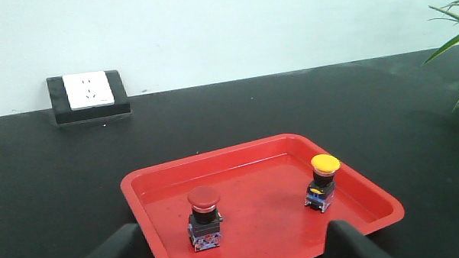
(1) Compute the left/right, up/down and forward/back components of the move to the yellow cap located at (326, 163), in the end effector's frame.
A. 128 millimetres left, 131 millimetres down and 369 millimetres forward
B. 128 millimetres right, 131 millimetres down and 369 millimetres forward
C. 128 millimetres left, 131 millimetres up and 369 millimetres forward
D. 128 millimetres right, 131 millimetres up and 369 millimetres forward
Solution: B.
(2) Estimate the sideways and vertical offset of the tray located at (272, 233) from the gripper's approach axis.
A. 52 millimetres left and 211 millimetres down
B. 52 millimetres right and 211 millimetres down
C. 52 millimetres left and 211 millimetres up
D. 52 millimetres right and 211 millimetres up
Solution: B.
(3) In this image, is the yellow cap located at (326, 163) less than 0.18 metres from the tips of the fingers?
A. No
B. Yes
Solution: A.
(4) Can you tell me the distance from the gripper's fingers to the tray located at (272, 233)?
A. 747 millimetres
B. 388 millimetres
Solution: B.
